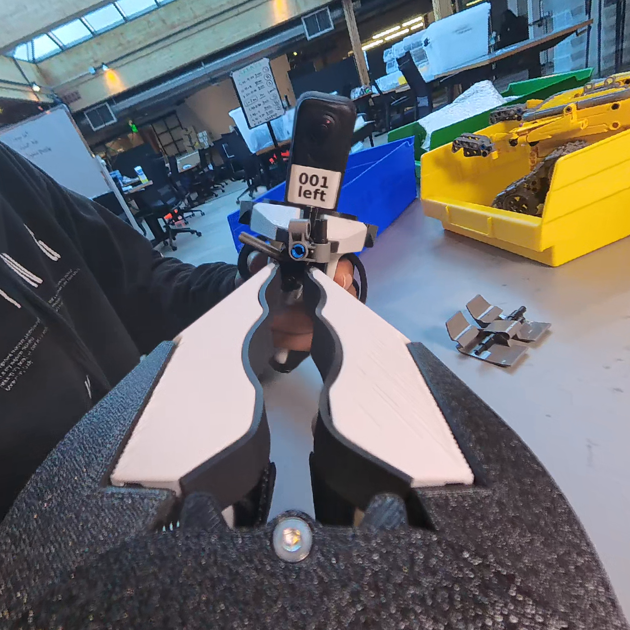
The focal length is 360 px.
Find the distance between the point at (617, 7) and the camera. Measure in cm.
Around 404 cm.
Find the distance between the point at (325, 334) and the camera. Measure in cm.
Around 10 cm.
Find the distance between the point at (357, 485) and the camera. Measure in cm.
Around 7 cm.
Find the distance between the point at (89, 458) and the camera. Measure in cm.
Around 7 cm.
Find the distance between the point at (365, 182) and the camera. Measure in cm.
Around 50 cm.
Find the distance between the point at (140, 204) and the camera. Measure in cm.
Around 417 cm.
